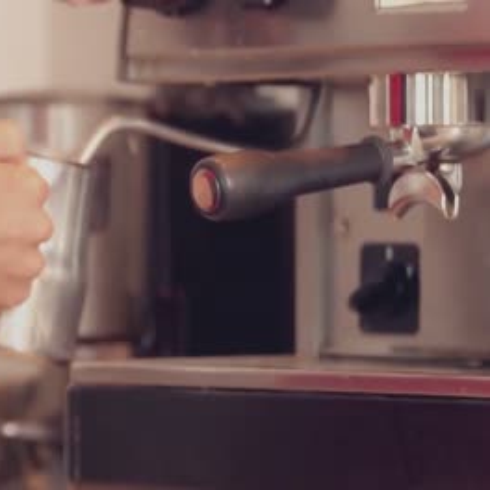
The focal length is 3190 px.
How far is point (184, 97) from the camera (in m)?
2.189
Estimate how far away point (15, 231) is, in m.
1.829
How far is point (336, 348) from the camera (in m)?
1.928
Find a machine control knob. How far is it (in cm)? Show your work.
Location: (386, 292)
Edges: (355, 310), (416, 275)
Size in the image = sqrt((416 - 355)**2 + (310 - 275)**2) = 70 px
Real size ~ 4.2 cm
Depth = focal length * real size / size in the image = 3190 * 4.2 / 70 = 191.4 cm
